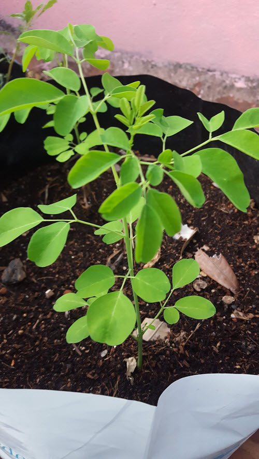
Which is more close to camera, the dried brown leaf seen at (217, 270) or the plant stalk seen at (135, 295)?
the plant stalk

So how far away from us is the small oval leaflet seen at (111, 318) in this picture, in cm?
approx. 25.6 cm

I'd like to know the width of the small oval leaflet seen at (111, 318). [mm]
approx. 20 mm

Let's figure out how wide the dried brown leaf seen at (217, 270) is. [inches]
approx. 0.6 in

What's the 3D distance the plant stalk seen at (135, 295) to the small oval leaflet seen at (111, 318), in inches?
approx. 1.5 in

